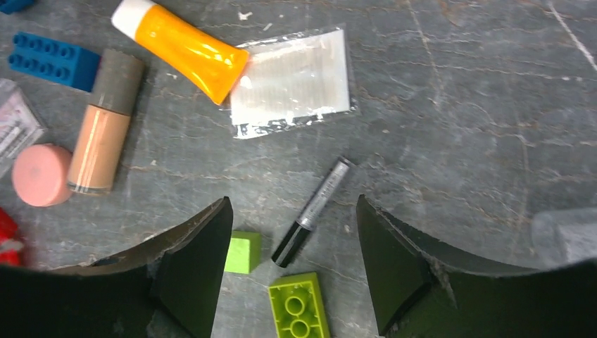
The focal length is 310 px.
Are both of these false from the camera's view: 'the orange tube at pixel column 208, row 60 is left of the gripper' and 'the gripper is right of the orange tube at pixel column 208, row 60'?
No.
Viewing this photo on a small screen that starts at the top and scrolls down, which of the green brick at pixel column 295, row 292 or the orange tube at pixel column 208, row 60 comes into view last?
The green brick.
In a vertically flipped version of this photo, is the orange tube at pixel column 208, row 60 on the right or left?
Left.
